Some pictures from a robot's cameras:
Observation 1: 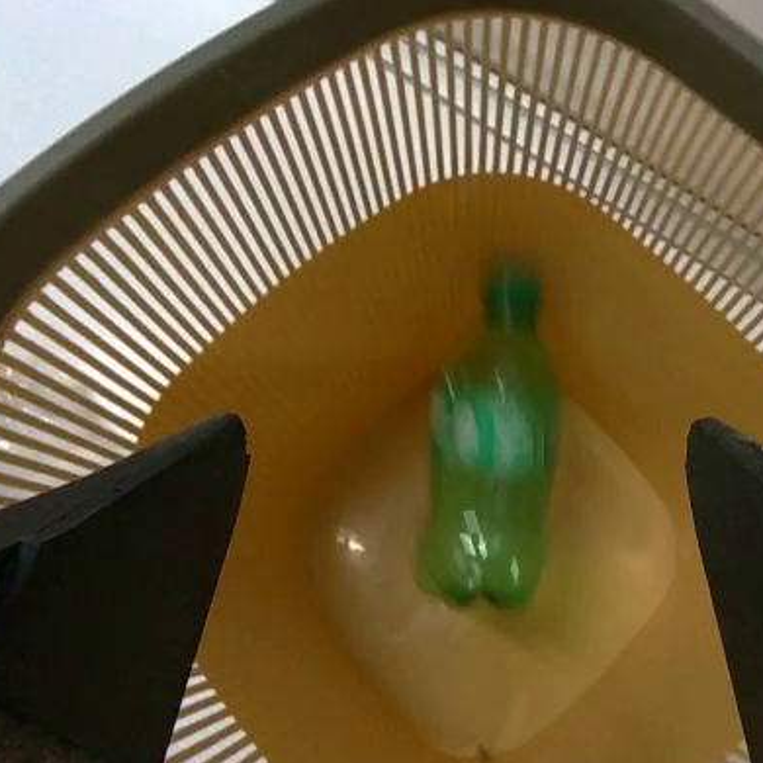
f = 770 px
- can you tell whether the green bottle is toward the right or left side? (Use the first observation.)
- right
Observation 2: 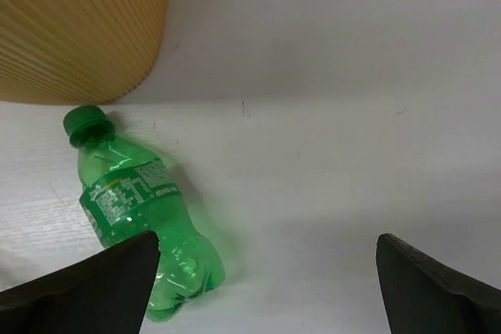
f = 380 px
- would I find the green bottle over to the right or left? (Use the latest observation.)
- left
